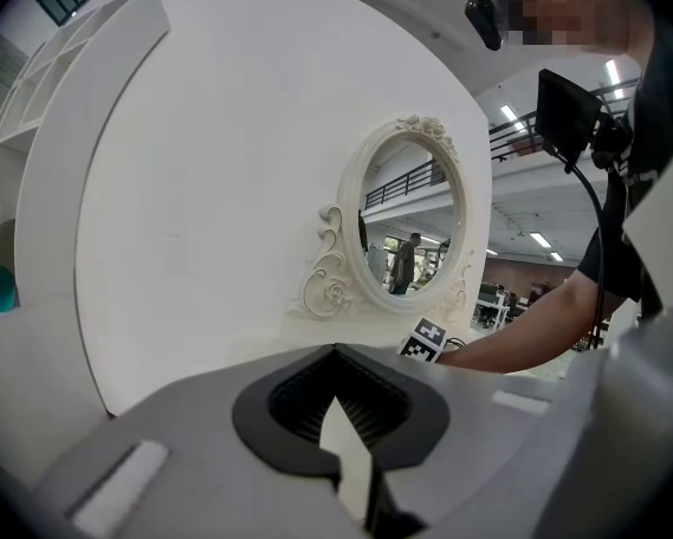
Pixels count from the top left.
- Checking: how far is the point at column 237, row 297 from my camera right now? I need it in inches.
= 18.1
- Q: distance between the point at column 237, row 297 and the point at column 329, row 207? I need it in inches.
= 13.9
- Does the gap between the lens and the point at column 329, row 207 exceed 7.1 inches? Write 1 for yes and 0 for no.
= 1
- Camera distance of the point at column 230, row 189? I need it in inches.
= 16.2
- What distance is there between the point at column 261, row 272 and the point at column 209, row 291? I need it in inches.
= 6.3
